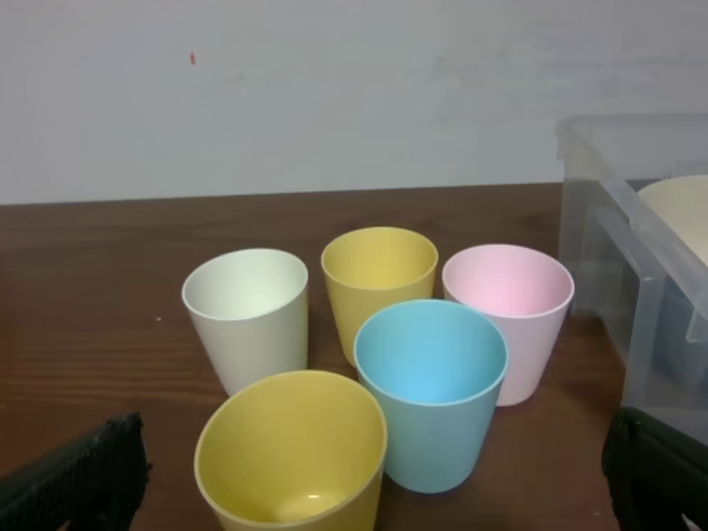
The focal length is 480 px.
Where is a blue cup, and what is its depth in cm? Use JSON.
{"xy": [428, 386], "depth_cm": 29.0}
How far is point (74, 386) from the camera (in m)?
0.344
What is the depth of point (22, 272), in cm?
48.4
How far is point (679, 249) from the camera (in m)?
0.203
